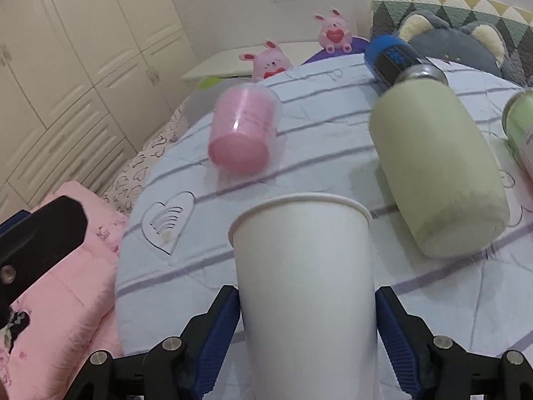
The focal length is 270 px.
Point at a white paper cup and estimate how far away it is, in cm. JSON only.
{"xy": [305, 308], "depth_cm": 9.2}
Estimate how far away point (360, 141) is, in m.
0.232
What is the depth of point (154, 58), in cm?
134.1
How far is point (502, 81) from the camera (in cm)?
27.2
